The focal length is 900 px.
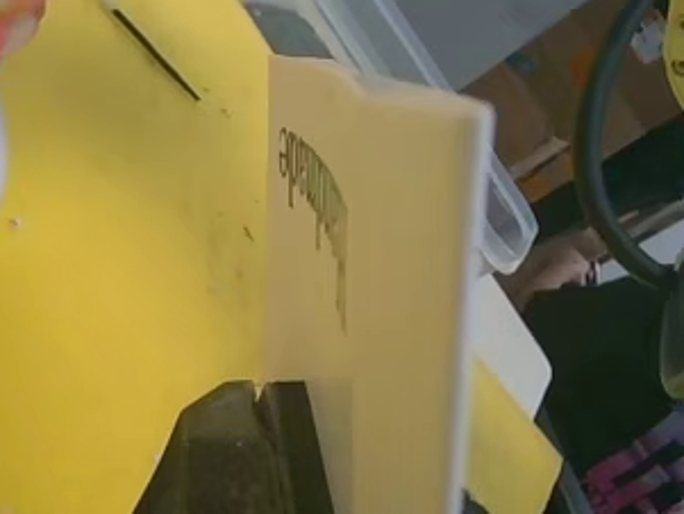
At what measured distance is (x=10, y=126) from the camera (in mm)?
204

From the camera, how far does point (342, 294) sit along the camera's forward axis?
0.208ft

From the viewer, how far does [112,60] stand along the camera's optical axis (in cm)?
27.4

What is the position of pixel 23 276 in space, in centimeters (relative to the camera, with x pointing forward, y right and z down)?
(18.1, -6.6, 0.4)

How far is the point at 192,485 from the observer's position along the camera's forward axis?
66 millimetres

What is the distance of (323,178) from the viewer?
2.83 inches

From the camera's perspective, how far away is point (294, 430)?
0.234 feet

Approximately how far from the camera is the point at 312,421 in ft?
0.234

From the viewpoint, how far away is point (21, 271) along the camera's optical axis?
0.592 feet

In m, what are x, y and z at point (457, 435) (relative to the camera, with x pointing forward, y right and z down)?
(0.052, 0.006, 0.010)

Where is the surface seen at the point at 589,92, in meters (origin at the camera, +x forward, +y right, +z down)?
(0.194, 0.049, -0.033)

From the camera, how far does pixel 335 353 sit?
2.55 inches
